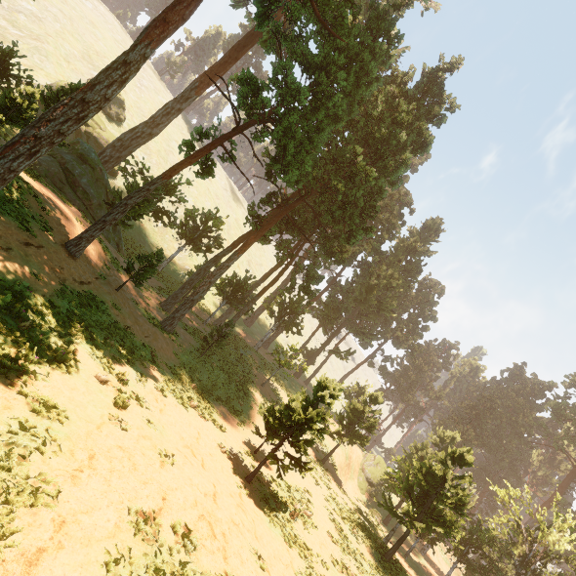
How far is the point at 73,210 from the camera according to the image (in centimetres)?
2146

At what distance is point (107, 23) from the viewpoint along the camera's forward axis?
6700cm

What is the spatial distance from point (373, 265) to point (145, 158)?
37.4 metres

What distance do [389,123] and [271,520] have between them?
90.0 ft

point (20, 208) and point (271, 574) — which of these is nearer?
point (271, 574)

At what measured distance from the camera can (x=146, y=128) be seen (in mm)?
28495

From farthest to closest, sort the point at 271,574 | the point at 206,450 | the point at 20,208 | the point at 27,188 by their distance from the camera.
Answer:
the point at 27,188 → the point at 20,208 → the point at 206,450 → the point at 271,574

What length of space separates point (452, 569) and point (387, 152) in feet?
124

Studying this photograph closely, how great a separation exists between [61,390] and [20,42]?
4822 centimetres

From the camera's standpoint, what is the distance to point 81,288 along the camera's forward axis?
49.4 feet

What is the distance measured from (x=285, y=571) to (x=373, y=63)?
24064 mm

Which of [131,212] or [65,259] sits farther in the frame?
[131,212]

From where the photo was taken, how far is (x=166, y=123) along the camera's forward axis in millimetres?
29227

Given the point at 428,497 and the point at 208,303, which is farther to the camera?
the point at 208,303

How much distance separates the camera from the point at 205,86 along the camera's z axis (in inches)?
1163

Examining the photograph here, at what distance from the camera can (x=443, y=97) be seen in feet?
83.7

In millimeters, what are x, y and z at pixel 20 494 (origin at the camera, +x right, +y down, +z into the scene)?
(-4622, 3569, 5267)

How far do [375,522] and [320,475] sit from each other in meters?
11.7

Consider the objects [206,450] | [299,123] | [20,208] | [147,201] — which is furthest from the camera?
[147,201]

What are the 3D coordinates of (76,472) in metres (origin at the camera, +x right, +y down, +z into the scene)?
(-4.57, 3.99, 6.62)

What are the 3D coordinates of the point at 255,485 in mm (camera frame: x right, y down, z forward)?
(-1541, 9329, 14424)

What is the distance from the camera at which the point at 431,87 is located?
993 inches

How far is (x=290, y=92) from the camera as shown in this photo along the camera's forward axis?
16.0m
